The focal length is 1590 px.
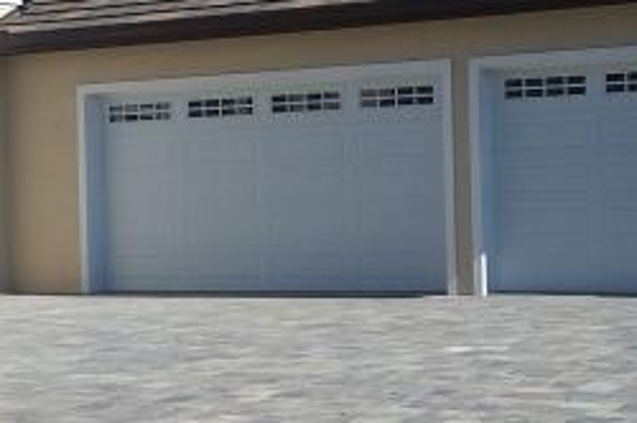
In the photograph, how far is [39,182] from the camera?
66.8 ft

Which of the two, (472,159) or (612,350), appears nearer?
(612,350)

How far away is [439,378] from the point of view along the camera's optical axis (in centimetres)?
1089

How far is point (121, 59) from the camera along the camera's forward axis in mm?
19825

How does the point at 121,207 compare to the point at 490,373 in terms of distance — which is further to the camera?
the point at 121,207

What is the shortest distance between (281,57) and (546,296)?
14.0 ft

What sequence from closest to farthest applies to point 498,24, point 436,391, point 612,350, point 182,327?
1. point 436,391
2. point 612,350
3. point 182,327
4. point 498,24

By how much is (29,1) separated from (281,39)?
4.25 m

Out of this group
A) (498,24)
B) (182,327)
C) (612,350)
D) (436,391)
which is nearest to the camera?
(436,391)

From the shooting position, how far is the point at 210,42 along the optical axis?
1919 centimetres

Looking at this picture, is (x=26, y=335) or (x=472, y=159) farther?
(x=472, y=159)

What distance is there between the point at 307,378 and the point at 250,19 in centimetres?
830

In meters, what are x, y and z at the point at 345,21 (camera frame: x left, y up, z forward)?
(-0.30, 2.16, 18.03)

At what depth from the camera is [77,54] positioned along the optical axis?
20002 mm

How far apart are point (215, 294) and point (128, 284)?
164 centimetres

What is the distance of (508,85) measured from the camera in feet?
58.8

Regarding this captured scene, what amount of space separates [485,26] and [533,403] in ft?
28.1

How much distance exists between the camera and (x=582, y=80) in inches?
688

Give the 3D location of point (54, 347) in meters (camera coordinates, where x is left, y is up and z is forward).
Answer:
(2.21, -1.14, 13.25)

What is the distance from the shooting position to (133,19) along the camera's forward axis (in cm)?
1947

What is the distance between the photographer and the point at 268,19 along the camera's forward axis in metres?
18.4

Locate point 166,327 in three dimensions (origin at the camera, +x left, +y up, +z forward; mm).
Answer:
(1420, -1085, 14834)

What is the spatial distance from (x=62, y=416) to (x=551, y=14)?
9400 millimetres
